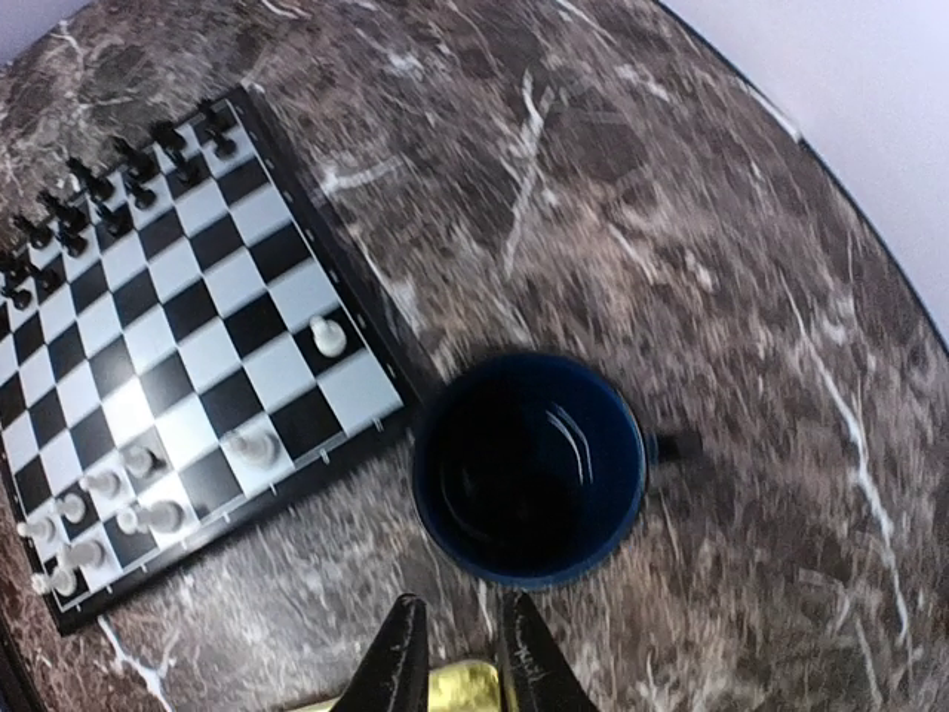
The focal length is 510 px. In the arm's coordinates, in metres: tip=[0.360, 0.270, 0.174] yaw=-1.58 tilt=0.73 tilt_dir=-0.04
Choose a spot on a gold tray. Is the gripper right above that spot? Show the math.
Gold tray: at (466, 686)
Where the gripper would land: (459, 568)
Error right in the image ≈ 0.005 m
Error up in the image ≈ -0.076 m
Image right, in the arm's axes = (cos(yaw), sin(yaw)) = (cos(-1.58), sin(-1.58)) = (-0.009, -1.000)
Image up, in the arm's axes = (-sin(yaw), cos(yaw)) = (1.000, -0.009)
Move = error right * image right + error up * image up = 0.005 * (-0.009, -1.000) + (-0.076) * (1.000, -0.009) = (-0.076, -0.004) m
Target = tip + move = (0.360, 0.270) + (-0.076, -0.004) = (0.284, 0.266) m
Length of the move = sqrt((-0.076)^2 + (-0.004)^2) = 0.076 m
Lined up (within 0.02 m)? 0.076 >= 0.02, so no
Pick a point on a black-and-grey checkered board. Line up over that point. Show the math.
Black-and-grey checkered board: at (172, 341)
Where the gripper would land: (459, 568)
Error right in the image ≈ -0.163 m
Error up in the image ≈ 0.107 m
Image right, in the arm's axes = (cos(yaw), sin(yaw)) = (cos(-1.58), sin(-1.58)) = (-0.009, -1.000)
Image up, in the arm's axes = (-sin(yaw), cos(yaw)) = (1.000, -0.009)
Move = error right * image right + error up * image up = -0.163 * (-0.009, -1.000) + 0.107 * (1.000, -0.009) = (0.108, 0.162) m
Target = tip + move = (0.360, 0.270) + (0.108, 0.162) = (0.468, 0.432) m
Length of the move = sqrt(0.108^2 + 0.162^2) = 0.195 m
Lined up already (within 0.02 m)? 0.195 >= 0.02, so no
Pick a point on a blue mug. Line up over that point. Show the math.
Blue mug: at (536, 456)
Where the gripper would land: (459, 568)
Error right in the image ≈ 0.040 m
Error up in the image ≈ 0.046 m
Image right, in the arm's axes = (cos(yaw), sin(yaw)) = (cos(-1.58), sin(-1.58)) = (-0.009, -1.000)
Image up, in the arm's axes = (-sin(yaw), cos(yaw)) = (1.000, -0.009)
Move = error right * image right + error up * image up = 0.040 * (-0.009, -1.000) + 0.046 * (1.000, -0.009) = (0.046, -0.040) m
Target = tip + move = (0.360, 0.270) + (0.046, -0.040) = (0.406, 0.230) m
Length of the move = sqrt(0.046^2 + (-0.040)^2) = 0.061 m
Lined up already (within 0.02 m)? 0.061 >= 0.02, so no
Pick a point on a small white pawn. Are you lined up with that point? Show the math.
Small white pawn: at (328, 333)
Where the gripper would land: (459, 568)
Error right in the image ≈ -0.066 m
Error up in the image ≈ 0.108 m
Image right, in the arm's axes = (cos(yaw), sin(yaw)) = (cos(-1.58), sin(-1.58)) = (-0.009, -1.000)
Image up, in the arm's axes = (-sin(yaw), cos(yaw)) = (1.000, -0.009)
Move = error right * image right + error up * image up = -0.066 * (-0.009, -1.000) + 0.108 * (1.000, -0.009) = (0.109, 0.065) m
Target = tip + move = (0.360, 0.270) + (0.109, 0.065) = (0.469, 0.335) m
Length of the move = sqrt(0.109^2 + 0.065^2) = 0.127 m
Lined up (within 0.02 m)? 0.127 >= 0.02, so no
